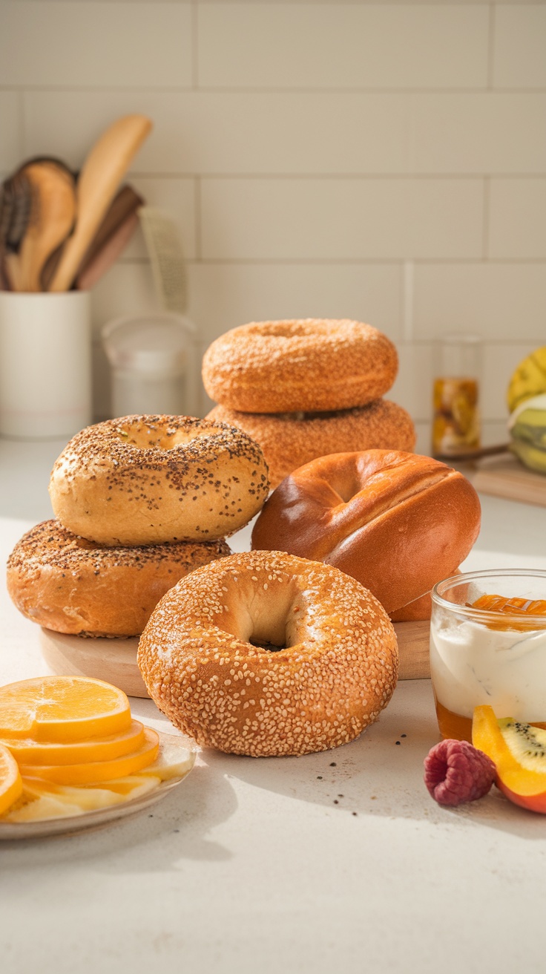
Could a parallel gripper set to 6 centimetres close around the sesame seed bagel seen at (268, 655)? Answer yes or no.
No
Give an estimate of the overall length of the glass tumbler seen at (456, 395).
9.5 centimetres
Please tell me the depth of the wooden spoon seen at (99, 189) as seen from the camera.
127.8 centimetres
